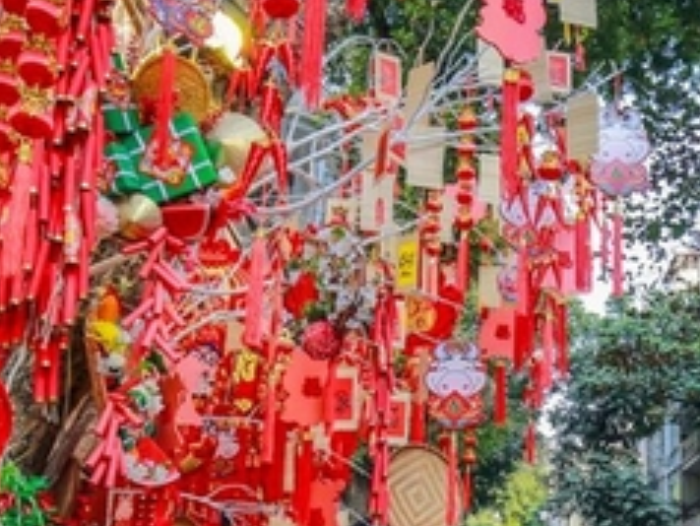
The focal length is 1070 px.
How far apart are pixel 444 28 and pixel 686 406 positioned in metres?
23.6

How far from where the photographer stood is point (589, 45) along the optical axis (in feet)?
35.0

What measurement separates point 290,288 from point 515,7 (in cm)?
285

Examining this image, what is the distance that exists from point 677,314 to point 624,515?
1163 centimetres

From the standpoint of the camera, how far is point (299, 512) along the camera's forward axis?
7802 millimetres

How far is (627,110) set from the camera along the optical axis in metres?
9.50

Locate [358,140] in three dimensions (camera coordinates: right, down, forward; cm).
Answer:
(10, -86, 794)

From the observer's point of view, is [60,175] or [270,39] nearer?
[60,175]

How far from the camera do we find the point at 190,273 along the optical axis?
5.99m

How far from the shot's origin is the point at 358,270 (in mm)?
8467

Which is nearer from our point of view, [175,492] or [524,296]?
[175,492]

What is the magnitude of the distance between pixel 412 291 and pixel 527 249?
994 millimetres

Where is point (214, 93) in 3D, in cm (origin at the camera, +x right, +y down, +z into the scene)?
(-57, -73, 505)

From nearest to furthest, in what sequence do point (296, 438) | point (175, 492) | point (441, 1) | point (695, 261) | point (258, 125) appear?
point (258, 125) → point (175, 492) → point (296, 438) → point (441, 1) → point (695, 261)

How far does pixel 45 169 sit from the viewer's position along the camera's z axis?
3677 millimetres

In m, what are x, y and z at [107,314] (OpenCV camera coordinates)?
(-1.02, 0.24, 4.93)

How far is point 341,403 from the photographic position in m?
7.59

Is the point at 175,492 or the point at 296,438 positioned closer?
the point at 175,492

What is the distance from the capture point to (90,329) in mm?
4898

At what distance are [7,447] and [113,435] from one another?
528 mm

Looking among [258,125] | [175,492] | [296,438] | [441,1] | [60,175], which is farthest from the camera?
[441,1]

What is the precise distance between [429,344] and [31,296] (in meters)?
5.84

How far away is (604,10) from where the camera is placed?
10.4 metres
